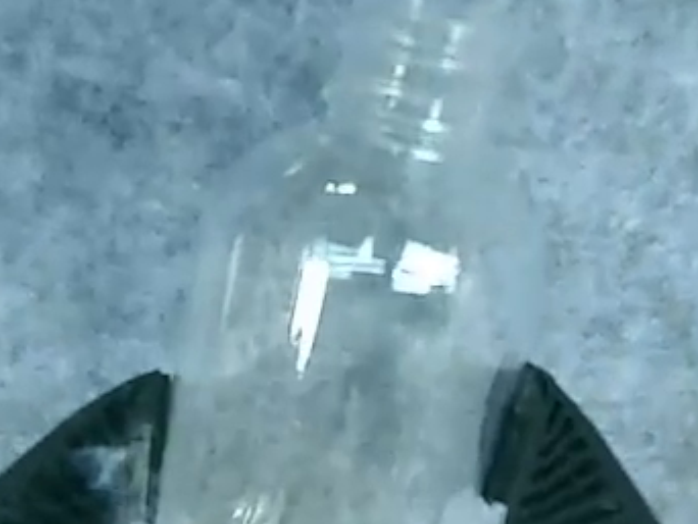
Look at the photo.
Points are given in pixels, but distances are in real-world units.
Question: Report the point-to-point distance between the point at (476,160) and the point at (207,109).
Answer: ~36 millimetres

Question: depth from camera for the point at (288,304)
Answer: ~125 millimetres

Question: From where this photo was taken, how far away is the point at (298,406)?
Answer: ~129 millimetres

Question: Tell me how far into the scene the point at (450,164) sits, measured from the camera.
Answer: ~121 millimetres

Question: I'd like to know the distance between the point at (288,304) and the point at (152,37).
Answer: ~40 millimetres

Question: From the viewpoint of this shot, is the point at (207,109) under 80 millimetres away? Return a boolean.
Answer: false

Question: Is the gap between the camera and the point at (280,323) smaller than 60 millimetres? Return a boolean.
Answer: false

